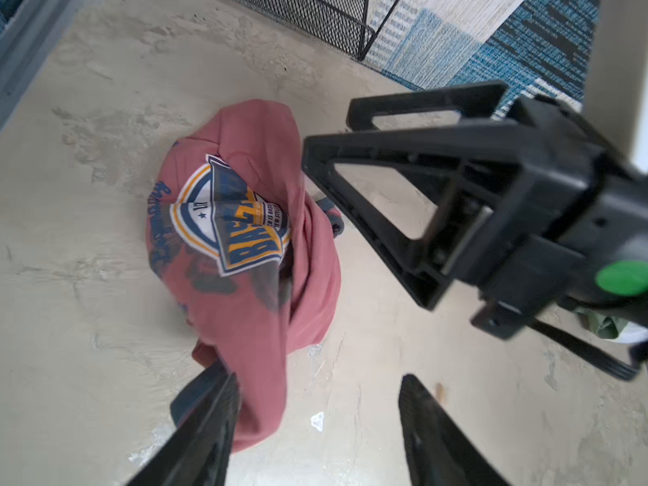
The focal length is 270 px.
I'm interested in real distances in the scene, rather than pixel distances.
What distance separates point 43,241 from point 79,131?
0.117 metres

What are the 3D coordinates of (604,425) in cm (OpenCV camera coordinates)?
(48.8, 29.5, 49.2)

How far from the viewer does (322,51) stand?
464 mm

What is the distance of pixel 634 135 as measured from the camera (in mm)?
84

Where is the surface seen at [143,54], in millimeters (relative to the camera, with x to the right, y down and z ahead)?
(-231, -226, 338)

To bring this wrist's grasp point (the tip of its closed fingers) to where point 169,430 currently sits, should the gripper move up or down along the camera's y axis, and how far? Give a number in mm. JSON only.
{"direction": "down", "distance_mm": 115}

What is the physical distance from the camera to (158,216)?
10.12 inches

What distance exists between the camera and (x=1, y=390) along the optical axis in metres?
0.220

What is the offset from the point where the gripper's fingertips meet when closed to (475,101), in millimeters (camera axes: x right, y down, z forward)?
(79, -115, 41)

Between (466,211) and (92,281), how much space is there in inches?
12.72

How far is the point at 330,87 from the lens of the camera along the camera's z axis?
447mm

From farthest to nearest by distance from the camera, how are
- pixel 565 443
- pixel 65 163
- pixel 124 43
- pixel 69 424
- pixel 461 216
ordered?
pixel 565 443 > pixel 124 43 > pixel 65 163 > pixel 69 424 > pixel 461 216

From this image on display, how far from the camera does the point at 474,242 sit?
3.49 inches

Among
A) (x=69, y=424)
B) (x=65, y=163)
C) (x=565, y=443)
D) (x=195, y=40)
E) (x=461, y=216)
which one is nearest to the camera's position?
(x=461, y=216)

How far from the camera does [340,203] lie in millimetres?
118

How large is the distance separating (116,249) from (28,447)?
16.0 centimetres

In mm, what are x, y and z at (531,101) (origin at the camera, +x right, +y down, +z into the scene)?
(87, -55, 114)

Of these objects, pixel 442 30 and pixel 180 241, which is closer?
pixel 180 241

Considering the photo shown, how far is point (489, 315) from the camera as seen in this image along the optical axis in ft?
0.337

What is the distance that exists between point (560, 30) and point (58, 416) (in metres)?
0.796

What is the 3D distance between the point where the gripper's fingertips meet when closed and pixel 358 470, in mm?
293

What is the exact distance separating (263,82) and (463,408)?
1.715 ft

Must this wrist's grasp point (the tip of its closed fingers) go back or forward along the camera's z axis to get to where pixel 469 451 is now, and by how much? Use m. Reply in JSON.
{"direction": "back", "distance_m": 0.032}

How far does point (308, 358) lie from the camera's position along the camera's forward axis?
322 mm

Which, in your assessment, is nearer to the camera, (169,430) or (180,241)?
(180,241)

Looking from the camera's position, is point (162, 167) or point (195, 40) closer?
point (162, 167)

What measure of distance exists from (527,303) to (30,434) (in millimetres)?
356
